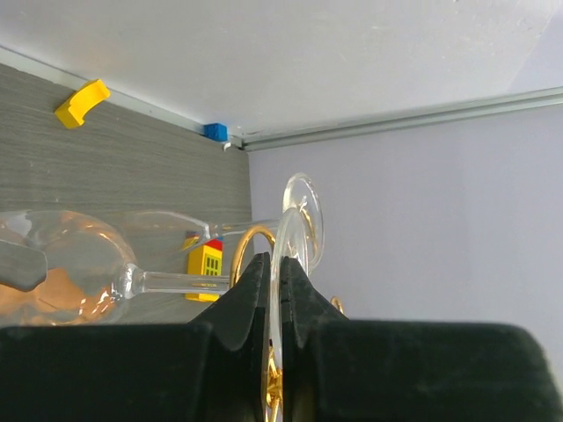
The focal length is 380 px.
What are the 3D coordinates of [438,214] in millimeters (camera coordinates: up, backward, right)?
(-7, -835, 345)

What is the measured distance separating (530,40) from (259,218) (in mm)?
663

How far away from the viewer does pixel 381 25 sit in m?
0.45

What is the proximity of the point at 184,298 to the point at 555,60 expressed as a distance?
731 mm

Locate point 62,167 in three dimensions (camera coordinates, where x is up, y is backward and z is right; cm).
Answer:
(5.4, -46.5, -27.1)

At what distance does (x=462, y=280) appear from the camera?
817 millimetres

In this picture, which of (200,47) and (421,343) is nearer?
(421,343)

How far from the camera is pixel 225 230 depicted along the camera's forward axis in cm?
81.6

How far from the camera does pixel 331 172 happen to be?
3.022 ft

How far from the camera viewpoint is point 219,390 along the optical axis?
44 millimetres

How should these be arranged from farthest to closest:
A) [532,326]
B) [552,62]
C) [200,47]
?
[532,326]
[552,62]
[200,47]

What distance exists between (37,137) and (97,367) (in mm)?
498

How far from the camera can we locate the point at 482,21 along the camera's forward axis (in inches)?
18.13

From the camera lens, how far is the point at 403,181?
2.828 ft

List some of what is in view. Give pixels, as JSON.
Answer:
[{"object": "wine glass", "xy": [22, 268]}]

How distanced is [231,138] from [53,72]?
48.2cm

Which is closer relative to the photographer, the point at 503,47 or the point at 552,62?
the point at 503,47

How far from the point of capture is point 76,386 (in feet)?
0.10
